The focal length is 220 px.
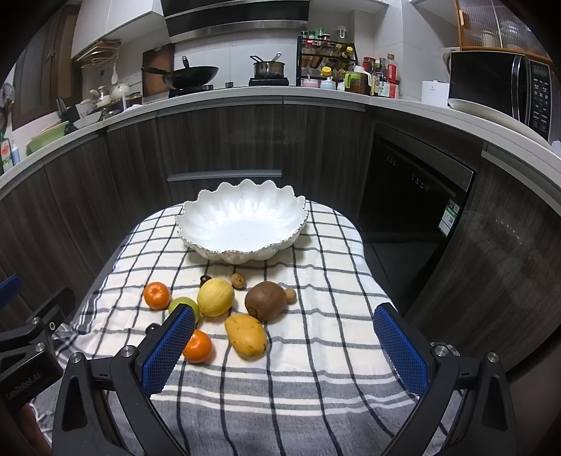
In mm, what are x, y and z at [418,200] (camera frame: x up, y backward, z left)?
(117, -538, -390)

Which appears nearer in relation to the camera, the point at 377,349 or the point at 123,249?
the point at 377,349

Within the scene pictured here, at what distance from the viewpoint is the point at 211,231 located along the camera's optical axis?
0.48 metres

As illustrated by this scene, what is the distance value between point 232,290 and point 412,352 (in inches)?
11.15

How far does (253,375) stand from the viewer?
241 millimetres

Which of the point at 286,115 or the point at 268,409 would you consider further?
the point at 286,115

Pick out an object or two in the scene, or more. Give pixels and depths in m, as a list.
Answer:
- fuzzy brown kiwi [265, 301]: 0.293 m
- mango [246, 336]: 0.255 m
- scalloped white bowl [242, 225]: 0.510 m
- yellow lemon [216, 297]: 0.291 m

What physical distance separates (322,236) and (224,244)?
0.21 metres

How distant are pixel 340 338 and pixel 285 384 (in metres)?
0.11

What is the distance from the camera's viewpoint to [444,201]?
16.42 inches

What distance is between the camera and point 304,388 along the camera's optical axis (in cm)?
22.9

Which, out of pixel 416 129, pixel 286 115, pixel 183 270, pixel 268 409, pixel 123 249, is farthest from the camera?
pixel 286 115

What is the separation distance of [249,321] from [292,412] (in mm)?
136

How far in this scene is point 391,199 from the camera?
71.5 centimetres

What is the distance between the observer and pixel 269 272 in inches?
15.65

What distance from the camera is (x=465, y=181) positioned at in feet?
1.08

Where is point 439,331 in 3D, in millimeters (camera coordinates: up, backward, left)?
(-229, -408, -392)

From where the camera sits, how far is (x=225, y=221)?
52.2 centimetres
